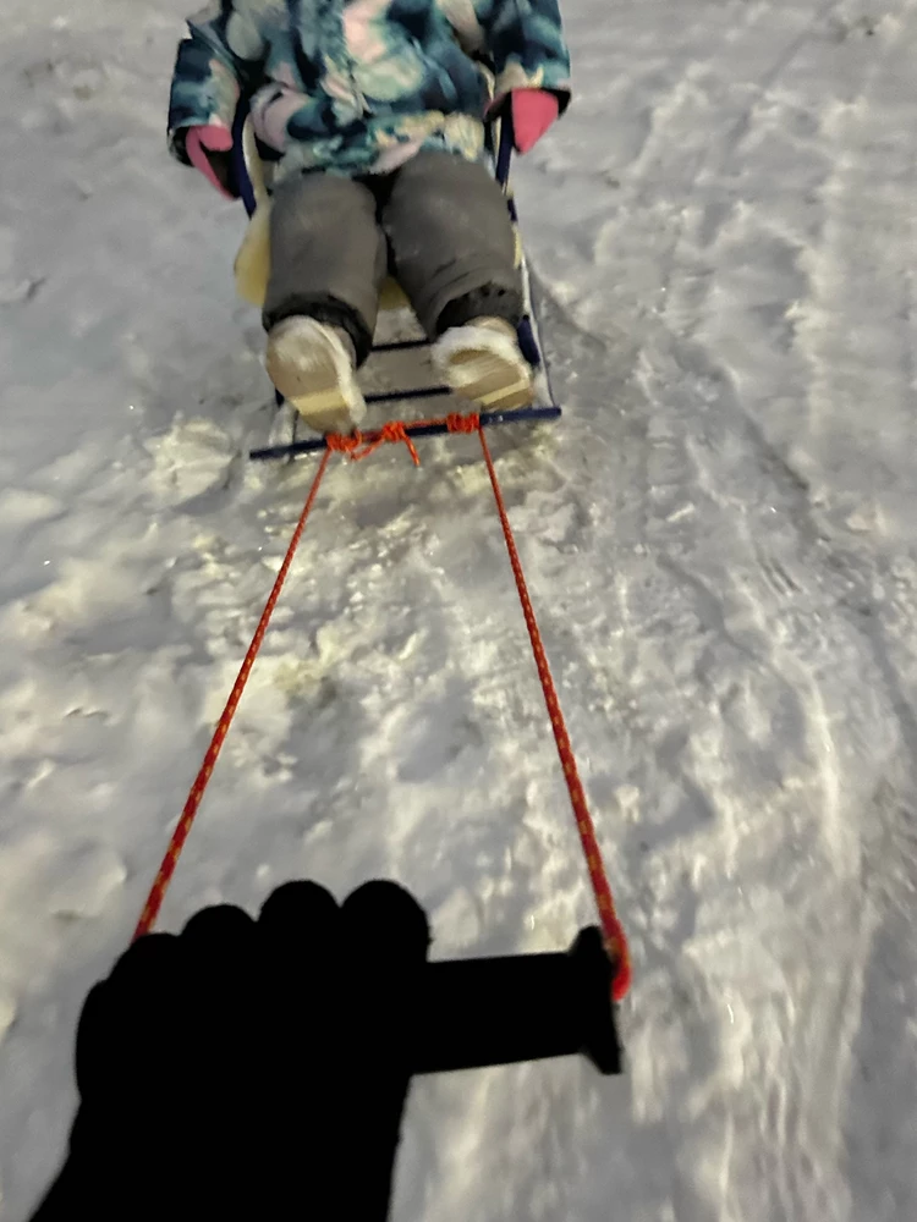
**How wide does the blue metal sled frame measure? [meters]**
0.45 metres

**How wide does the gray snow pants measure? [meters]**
0.31 metres

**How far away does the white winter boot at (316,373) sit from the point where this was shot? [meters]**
1.49 metres

